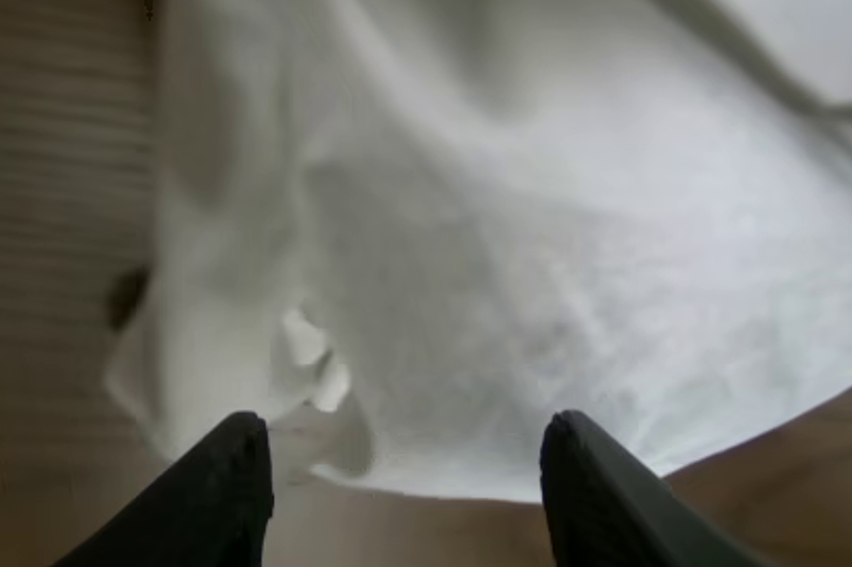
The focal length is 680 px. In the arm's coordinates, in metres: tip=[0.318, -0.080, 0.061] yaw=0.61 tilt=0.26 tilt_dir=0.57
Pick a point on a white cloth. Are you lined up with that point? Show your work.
White cloth: pixel (536, 203)
Where the gripper would land: (328, 218)
Gap right in the picture: about 0.052 m
Gap up in the picture: about -0.002 m
Picture right, in the arm's axes = (cos(yaw), sin(yaw)) = (cos(0.61), sin(0.61)) = (0.820, 0.573)
Picture up, in the arm's axes = (-sin(yaw), cos(yaw)) = (-0.573, 0.820)
Move = gap right * picture right + gap up * picture up = 0.052 * (0.820, 0.573) + (-0.002) * (-0.573, 0.820) = (0.044, 0.028) m
Goal = tip + move = (0.318, -0.080) + (0.044, 0.028) = (0.362, -0.052) m
Distance to move = sqrt(0.044^2 + 0.028^2) = 0.052 m
Lined up (within 0.02 m)? 0.052 >= 0.02, so no
